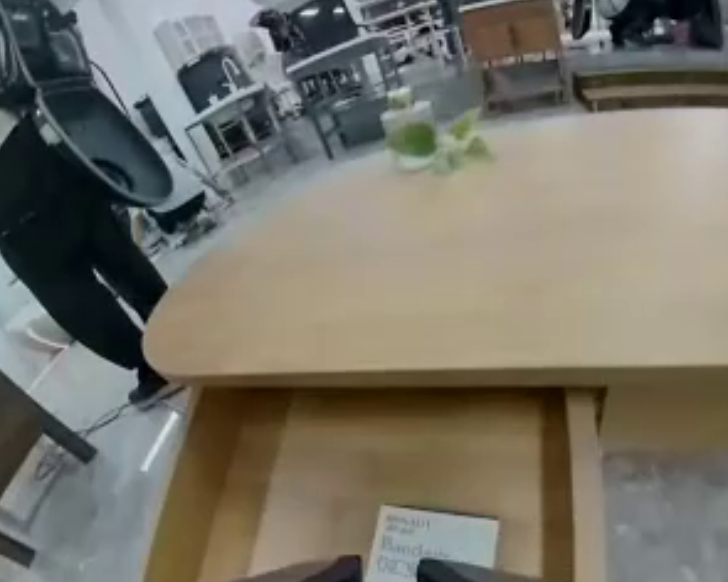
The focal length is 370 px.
Distance of the spot at [462, 467] from the lens (centimetres)?
25.7

Estimate the distance from the camera to the spot at [381, 99]. (Unit: centimetres)
305.7

Find any box. Give the pixel, then the depth in centimetres. (Use "can't see it" if it's out of view.)
[430, 536], 22.1 centimetres

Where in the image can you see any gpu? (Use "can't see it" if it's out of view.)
can't see it

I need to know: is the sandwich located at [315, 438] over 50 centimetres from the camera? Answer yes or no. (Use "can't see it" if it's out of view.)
can't see it

